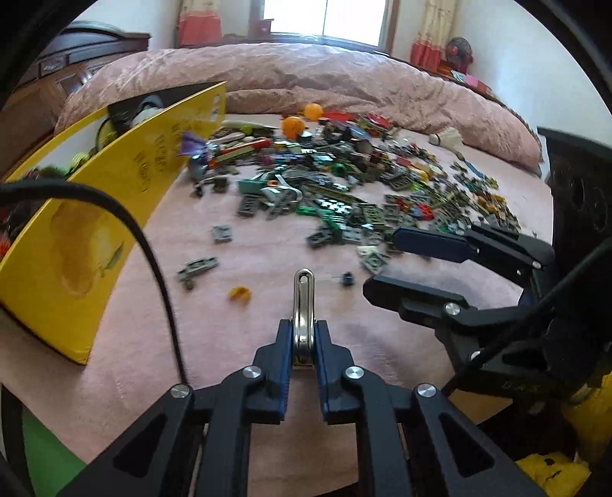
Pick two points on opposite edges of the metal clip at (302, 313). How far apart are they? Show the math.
Real size ≈ 5.1 cm
Endpoints: (302, 366), (303, 269)
Size in pixels = √((303 − 302)² + (366 − 269)²) = 97 px
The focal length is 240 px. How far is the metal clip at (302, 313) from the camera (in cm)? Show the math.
Distance from the camera = focal length × real size ÷ size in pixels = 240 × 5.1 ÷ 97 = 12.6 cm
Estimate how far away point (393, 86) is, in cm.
47.3
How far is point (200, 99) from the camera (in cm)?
24.7
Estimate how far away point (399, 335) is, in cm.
13.4
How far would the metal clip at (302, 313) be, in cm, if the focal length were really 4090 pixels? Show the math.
Distance from the camera = focal length × real size ÷ size in pixels = 4090 × 5.1 ÷ 97 = 215.0 cm
